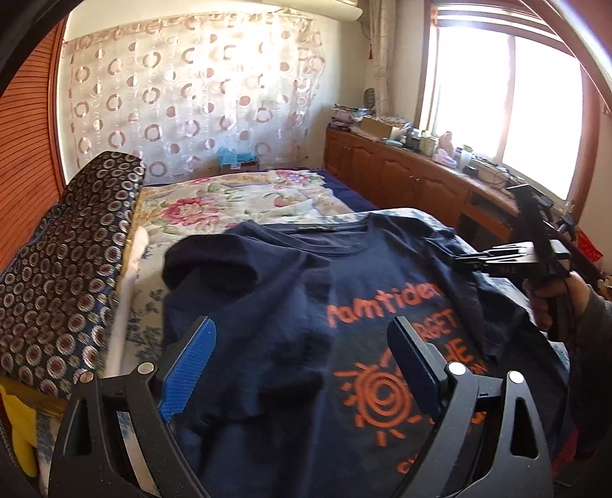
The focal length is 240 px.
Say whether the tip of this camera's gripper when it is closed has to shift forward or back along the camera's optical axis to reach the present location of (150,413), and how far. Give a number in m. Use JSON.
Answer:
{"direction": "back", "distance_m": 0.084}

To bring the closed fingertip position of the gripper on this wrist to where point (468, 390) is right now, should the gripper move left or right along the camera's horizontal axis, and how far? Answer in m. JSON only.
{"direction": "right", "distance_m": 0.053}

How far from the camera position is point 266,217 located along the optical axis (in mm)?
894

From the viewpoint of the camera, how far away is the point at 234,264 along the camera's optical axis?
21.3 centimetres

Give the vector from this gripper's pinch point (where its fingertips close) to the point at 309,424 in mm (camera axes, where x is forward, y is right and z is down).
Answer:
(5, 6, 79)

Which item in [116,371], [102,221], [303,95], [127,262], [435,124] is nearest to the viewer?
[116,371]

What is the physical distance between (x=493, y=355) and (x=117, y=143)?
2.247m

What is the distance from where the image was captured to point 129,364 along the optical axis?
0.505 feet

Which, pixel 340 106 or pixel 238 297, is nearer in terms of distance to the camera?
pixel 238 297

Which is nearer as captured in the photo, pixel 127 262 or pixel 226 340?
pixel 226 340

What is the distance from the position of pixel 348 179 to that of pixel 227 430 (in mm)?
2083

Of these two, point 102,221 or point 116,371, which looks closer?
point 116,371

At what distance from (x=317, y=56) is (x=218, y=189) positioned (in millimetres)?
1621

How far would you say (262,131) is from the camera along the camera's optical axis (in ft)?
5.887

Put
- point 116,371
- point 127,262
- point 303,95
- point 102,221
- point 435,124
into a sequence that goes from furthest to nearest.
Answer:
1. point 303,95
2. point 435,124
3. point 127,262
4. point 102,221
5. point 116,371

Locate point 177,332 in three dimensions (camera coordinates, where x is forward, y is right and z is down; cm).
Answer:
(17.3, -10.3, 6.2)

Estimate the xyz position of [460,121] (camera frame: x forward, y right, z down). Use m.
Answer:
(1.294, 1.239, -1.068)

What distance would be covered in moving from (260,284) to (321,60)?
2265 mm

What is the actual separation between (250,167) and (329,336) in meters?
1.768

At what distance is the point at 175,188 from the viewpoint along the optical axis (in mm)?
1085

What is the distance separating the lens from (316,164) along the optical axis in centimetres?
222.0

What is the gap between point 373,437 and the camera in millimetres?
133

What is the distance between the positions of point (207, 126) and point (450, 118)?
6.407 ft

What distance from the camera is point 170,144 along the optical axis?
1.526 meters

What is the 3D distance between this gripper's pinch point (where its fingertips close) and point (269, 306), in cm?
8.8

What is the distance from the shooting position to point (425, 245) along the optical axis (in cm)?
34.3

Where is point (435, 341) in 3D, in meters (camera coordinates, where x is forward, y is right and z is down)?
(0.210, 0.142, 0.087)
